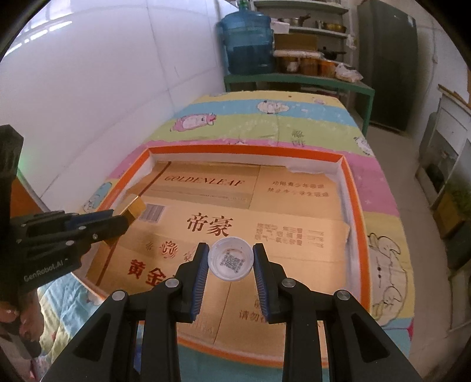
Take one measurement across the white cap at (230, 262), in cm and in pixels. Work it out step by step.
True span ≈ 3.1 cm
Edge pixels: (230, 236), (230, 281)
Span in the image = 281 - 236 = 45 px
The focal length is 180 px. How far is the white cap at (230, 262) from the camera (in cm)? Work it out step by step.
Depth = focal length · true span / span in the image = 180 · 3.1 / 45 = 12.4 cm
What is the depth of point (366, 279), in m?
0.104
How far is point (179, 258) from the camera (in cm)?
16.6
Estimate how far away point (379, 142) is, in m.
1.160
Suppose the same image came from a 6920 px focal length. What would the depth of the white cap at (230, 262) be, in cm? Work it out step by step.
Depth = focal length · true span / span in the image = 6920 · 3.1 / 45 = 476.7 cm
